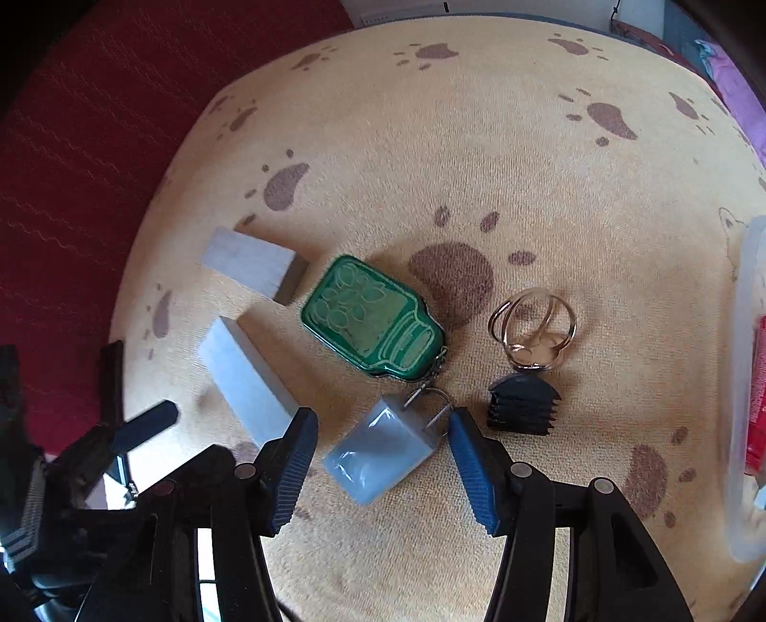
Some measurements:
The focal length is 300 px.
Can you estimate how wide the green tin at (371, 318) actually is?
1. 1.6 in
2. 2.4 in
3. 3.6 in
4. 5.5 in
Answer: 1. 1.6 in
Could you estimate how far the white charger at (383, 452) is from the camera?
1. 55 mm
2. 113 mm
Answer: 2. 113 mm
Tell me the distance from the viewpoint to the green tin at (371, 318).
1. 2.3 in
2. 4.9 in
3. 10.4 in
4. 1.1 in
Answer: 2. 4.9 in
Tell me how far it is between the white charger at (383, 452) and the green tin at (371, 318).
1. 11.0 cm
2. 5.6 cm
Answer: 2. 5.6 cm
